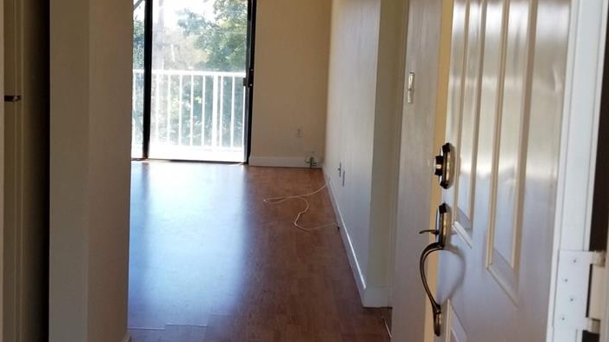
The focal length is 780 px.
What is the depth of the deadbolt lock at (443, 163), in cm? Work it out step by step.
Opposite edges: (446, 142), (443, 190)
Real size ≈ 11.2 cm
Size in pixels = √((446 - 443)² + (190 - 142)²) = 48 px
Depth = focal length · real size / size in pixels = 780 · 11.2 / 48 = 182.0 cm
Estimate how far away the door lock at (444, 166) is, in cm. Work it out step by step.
Opposite edges: (446, 142), (443, 190)
Real size ≈ 11.1 cm
Size in pixels = √((446 - 443)² + (190 - 142)²) = 48 px
Depth = focal length · real size / size in pixels = 780 · 11.1 / 48 = 180.4 cm
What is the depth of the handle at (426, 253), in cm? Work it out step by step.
Opposite edges: (443, 203), (434, 335)
Real size ≈ 30.8 cm
Size in pixels = √((443 - 434)² + (335 - 203)²) = 132 px
Depth = focal length · real size / size in pixels = 780 · 30.8 / 132 = 182.0 cm
